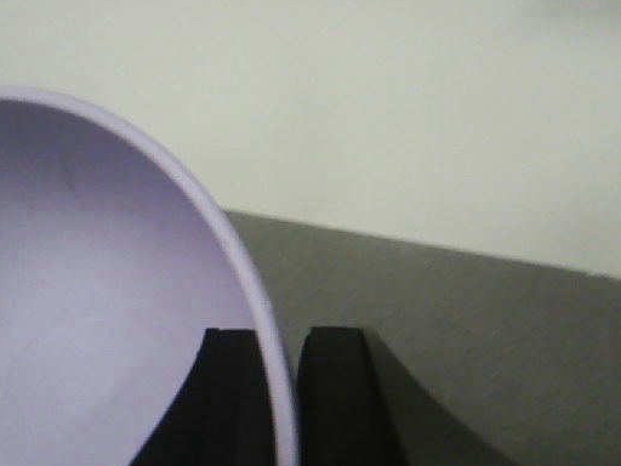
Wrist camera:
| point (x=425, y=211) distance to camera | 0.663 m. |
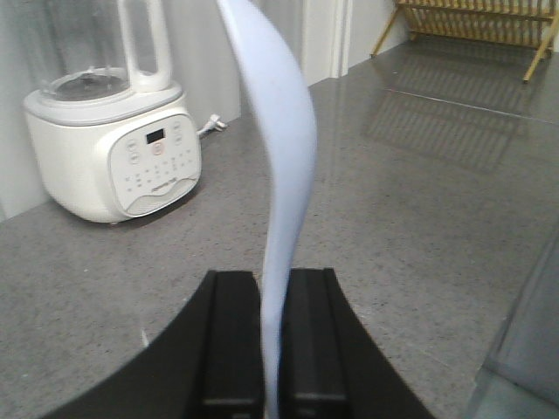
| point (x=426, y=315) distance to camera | 0.490 m. |
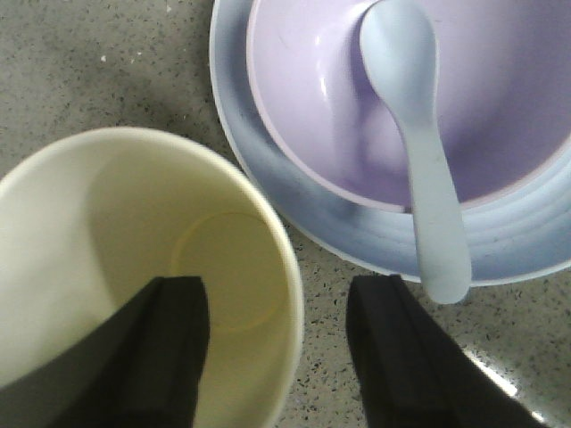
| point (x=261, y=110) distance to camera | 0.184 m. |
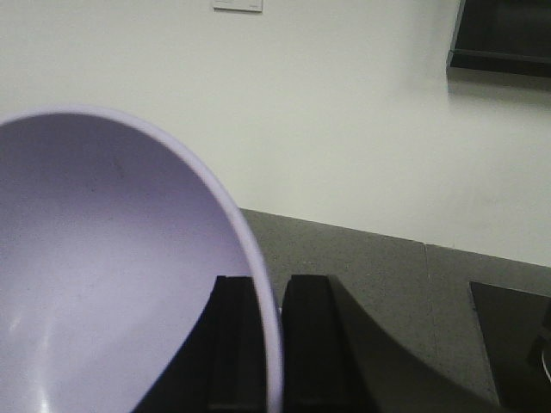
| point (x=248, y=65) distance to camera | 0.735 m. |
